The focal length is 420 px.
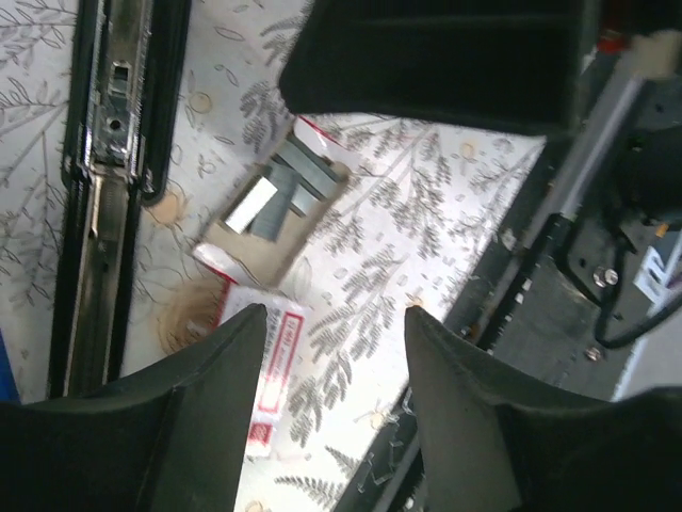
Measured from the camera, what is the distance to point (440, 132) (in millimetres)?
235

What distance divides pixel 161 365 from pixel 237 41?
155 mm

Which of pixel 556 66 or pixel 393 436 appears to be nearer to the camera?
pixel 556 66

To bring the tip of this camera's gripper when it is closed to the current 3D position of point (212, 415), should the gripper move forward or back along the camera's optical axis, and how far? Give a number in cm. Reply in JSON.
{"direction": "back", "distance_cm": 5.8}

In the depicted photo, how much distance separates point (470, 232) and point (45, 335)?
0.701ft

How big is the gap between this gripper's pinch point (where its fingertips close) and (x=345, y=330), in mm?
64

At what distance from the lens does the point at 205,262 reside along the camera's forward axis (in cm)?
17.5

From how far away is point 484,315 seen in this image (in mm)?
270

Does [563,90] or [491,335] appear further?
[491,335]

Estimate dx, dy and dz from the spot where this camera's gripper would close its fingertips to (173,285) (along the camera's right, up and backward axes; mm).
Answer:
(-69, 8, -28)

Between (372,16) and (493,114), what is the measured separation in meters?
0.04

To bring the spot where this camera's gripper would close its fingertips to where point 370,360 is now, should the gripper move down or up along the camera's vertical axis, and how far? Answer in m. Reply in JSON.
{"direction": "down", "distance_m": 0.033}

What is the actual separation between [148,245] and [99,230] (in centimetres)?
3.0

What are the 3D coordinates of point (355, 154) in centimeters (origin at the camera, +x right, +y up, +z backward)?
(0.6, 5.5, -21.2)

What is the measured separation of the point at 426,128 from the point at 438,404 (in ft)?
0.56

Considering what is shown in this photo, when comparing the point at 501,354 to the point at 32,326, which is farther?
the point at 501,354

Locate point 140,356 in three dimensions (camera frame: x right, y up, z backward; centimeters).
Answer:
(-8.5, -4.0, -17.2)

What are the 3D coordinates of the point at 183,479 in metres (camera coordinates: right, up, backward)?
(-0.029, -0.040, -0.075)

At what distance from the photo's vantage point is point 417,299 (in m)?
0.23

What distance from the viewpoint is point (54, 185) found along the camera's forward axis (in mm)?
158

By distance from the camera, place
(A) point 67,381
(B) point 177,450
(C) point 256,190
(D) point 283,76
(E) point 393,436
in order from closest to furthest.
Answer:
1. (B) point 177,450
2. (D) point 283,76
3. (A) point 67,381
4. (C) point 256,190
5. (E) point 393,436

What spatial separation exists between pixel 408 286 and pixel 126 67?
16.1 centimetres

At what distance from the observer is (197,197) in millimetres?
180

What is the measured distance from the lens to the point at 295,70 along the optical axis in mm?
114

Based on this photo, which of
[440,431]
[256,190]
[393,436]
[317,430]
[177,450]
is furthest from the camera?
[393,436]

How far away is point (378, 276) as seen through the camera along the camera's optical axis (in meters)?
0.22

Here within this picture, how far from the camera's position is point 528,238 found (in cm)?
28.3
